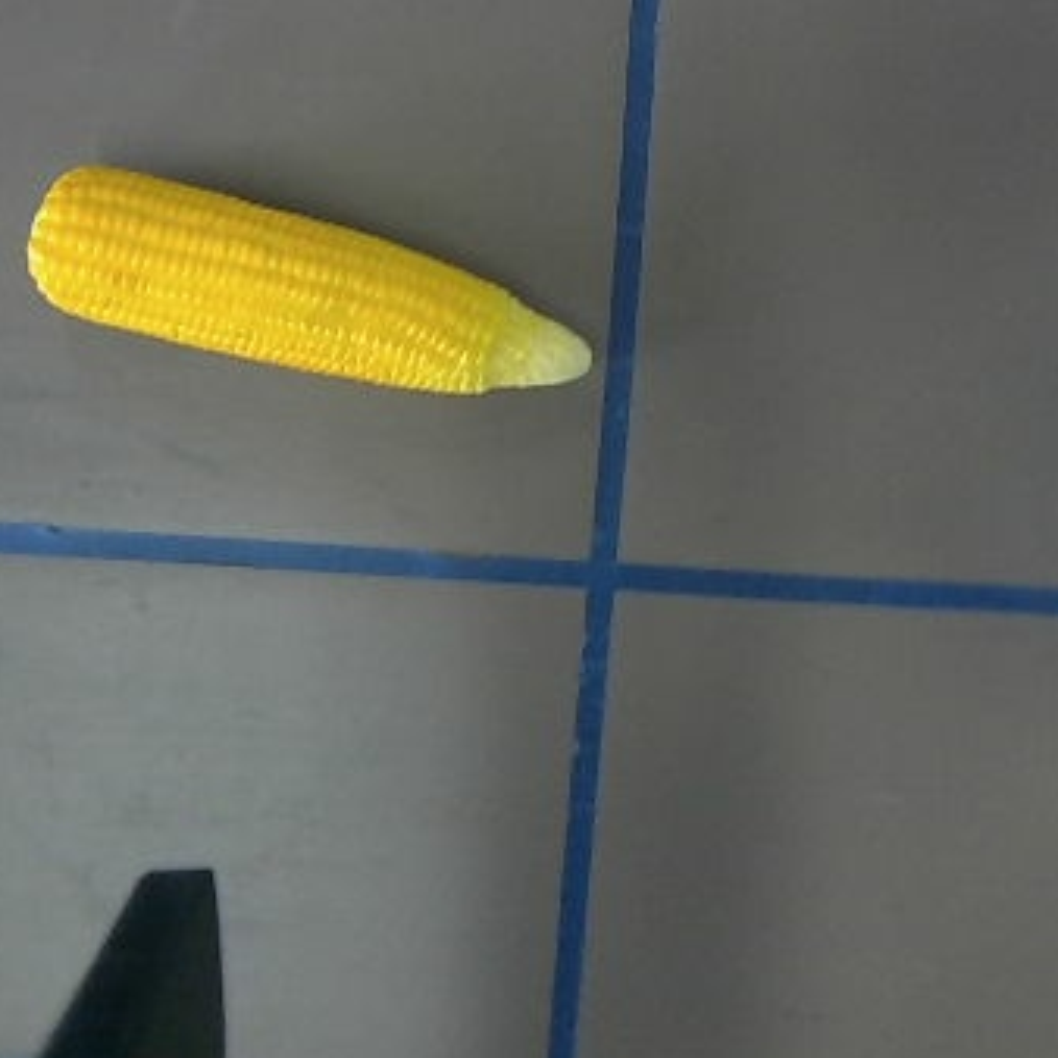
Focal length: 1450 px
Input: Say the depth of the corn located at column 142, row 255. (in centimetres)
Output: approx. 45.6 centimetres
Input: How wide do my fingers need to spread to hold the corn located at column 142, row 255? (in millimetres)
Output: approx. 49 millimetres
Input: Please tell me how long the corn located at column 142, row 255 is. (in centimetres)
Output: approx. 18.7 centimetres
